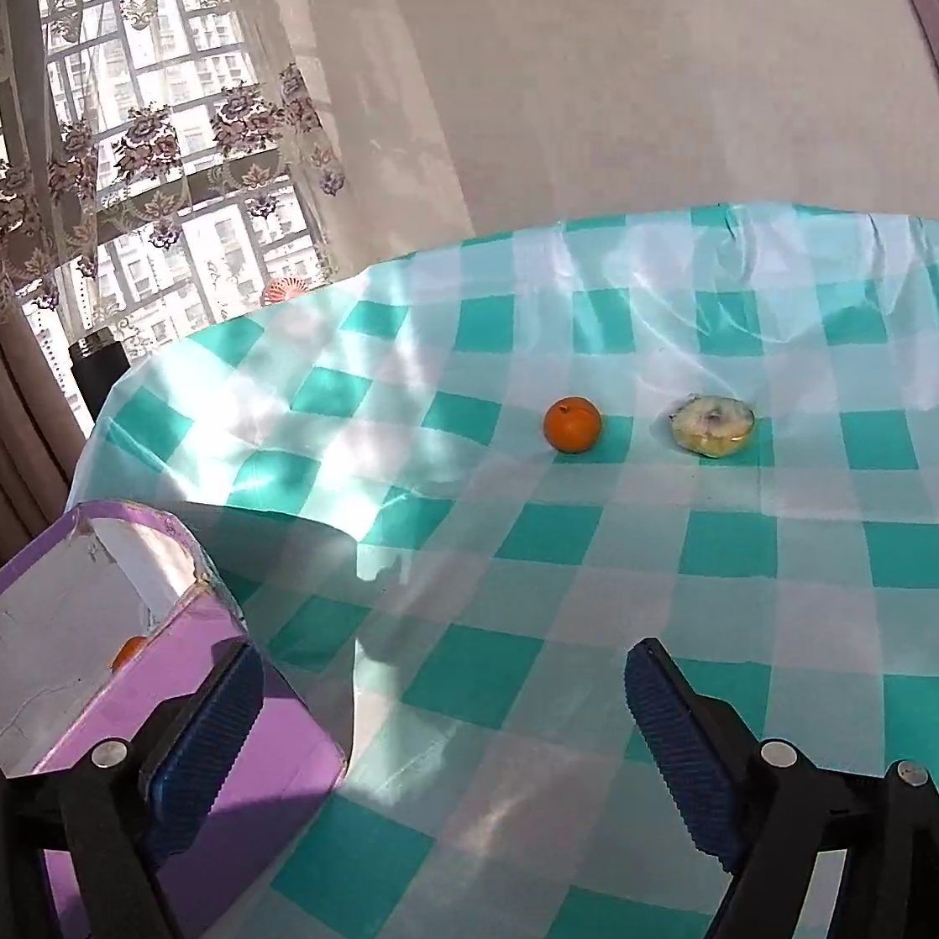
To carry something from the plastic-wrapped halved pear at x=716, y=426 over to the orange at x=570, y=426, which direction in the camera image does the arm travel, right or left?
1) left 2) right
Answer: 1
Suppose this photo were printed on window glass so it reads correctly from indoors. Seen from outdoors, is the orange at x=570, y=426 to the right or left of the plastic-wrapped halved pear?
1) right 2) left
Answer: 1
